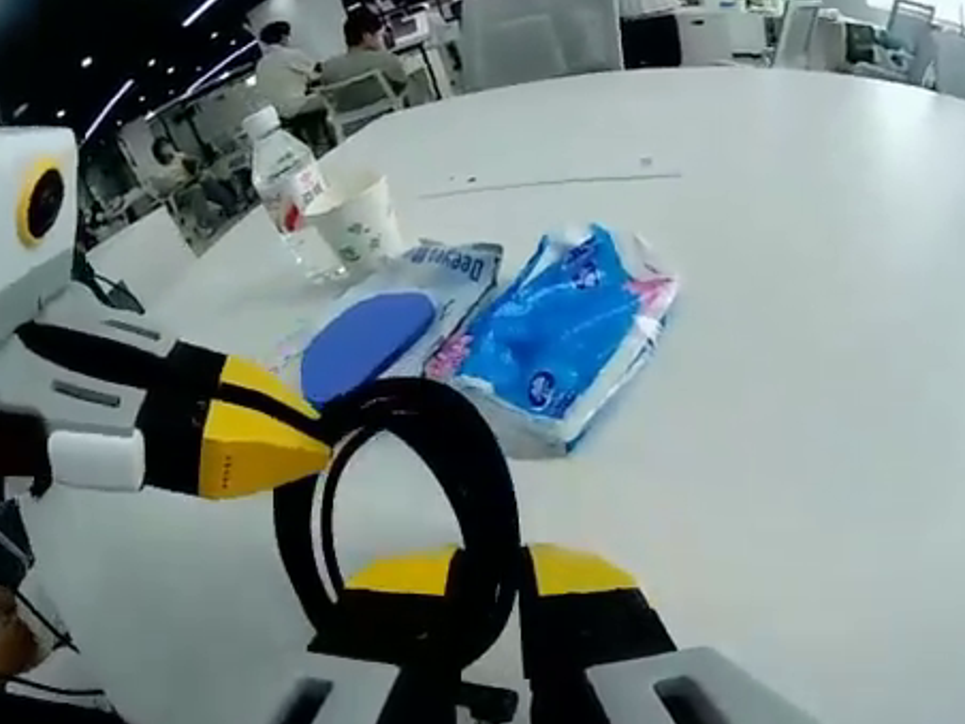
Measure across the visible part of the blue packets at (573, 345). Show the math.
Physical size ≈ 8.5 cm
Opposite edges: (508, 285), (620, 388)
Size in pixels = sqrt((620 - 508)^2 + (388 - 285)^2) = 152 px
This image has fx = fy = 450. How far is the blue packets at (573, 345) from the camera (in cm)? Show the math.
Depth = focal length * physical size / size in pixels = 450 * 8.5 / 152 = 25.2 cm
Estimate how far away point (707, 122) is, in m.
0.499
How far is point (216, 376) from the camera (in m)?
0.147
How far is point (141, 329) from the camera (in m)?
0.142
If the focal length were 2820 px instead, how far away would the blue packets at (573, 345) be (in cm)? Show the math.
Depth = focal length * physical size / size in pixels = 2820 * 8.5 / 152 = 157.7 cm
